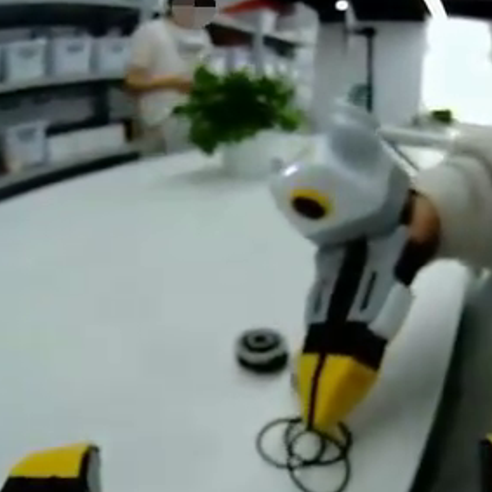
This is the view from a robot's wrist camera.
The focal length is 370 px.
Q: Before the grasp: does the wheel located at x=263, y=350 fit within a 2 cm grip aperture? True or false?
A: False.
